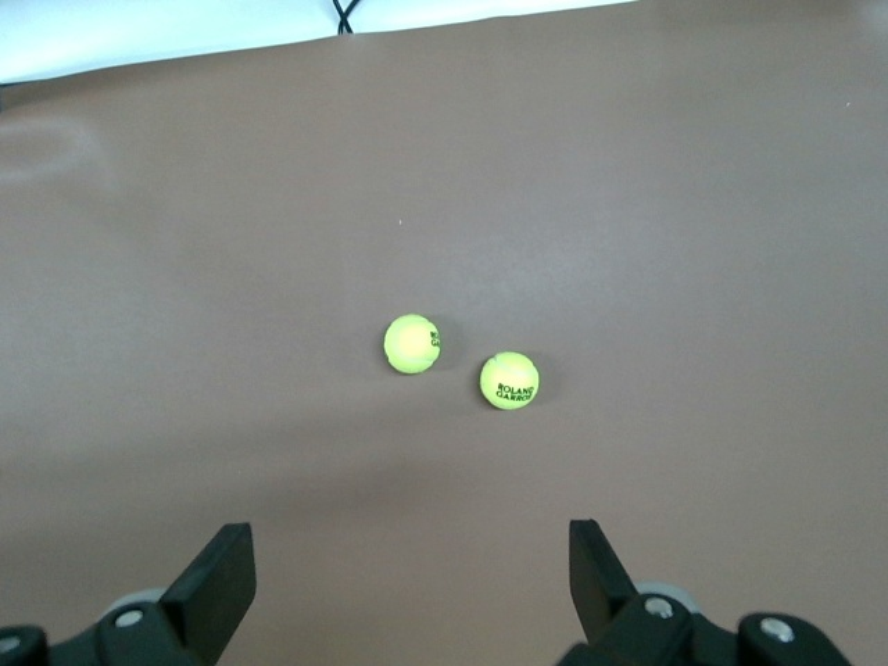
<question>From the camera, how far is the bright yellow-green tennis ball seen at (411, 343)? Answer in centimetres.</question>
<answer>From the lens, the bright yellow-green tennis ball seen at (411, 343) is about 60.7 centimetres away.</answer>
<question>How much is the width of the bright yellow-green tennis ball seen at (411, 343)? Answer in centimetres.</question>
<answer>The span of the bright yellow-green tennis ball seen at (411, 343) from edge to edge is 6.7 centimetres.</answer>
